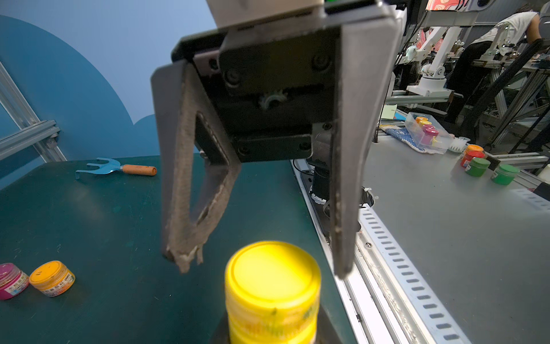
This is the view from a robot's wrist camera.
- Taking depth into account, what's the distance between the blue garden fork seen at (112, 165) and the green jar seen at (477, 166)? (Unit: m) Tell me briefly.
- Best guess: 0.932 m.
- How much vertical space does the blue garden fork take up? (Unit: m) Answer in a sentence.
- I'd say 0.021 m.
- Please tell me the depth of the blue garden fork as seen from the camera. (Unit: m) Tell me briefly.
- 0.489 m, roughly.
